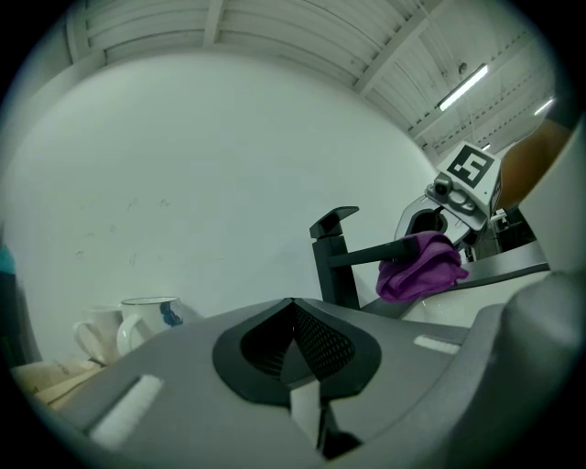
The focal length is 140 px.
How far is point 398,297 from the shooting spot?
4.77 inches

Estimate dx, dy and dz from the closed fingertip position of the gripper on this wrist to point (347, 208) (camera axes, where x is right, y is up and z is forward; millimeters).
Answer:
(60, 85, 59)

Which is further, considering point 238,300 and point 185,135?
point 185,135

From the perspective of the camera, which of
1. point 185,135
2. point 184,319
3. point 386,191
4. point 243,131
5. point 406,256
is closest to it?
point 406,256

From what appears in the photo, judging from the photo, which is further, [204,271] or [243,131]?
[243,131]

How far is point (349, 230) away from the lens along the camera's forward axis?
0.328m

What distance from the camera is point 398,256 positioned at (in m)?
0.119

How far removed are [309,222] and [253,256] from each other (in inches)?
5.28

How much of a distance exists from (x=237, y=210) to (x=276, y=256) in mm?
109

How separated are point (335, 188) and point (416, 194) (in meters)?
0.666

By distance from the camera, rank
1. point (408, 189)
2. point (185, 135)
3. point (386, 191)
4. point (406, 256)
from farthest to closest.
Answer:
point (408, 189)
point (386, 191)
point (185, 135)
point (406, 256)

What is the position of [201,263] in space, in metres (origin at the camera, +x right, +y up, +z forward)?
(-0.143, -0.048, 0.189)

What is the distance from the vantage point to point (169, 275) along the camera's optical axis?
0.535 ft

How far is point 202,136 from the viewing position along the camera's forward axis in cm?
25.4

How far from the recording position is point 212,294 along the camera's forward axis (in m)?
0.181

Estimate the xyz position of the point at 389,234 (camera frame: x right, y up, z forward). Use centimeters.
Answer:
(30.5, -0.7, 39.1)

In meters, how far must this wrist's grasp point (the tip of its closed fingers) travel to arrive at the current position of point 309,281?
0.144

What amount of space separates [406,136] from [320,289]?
7.657 ft

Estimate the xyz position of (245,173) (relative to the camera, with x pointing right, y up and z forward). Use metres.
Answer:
(-0.101, 0.124, 0.267)

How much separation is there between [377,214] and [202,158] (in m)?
0.493

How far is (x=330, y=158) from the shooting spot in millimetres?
391

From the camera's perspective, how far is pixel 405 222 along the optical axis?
0.179 metres

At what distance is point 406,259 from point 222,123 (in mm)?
474

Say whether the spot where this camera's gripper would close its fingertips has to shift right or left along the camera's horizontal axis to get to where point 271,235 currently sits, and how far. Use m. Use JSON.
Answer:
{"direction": "left", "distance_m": 0.049}

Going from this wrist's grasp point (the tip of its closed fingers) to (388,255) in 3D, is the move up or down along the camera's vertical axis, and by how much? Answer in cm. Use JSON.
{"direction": "up", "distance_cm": 3.0}

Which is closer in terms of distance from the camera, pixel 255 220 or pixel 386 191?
pixel 255 220

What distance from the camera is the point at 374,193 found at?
0.428 meters
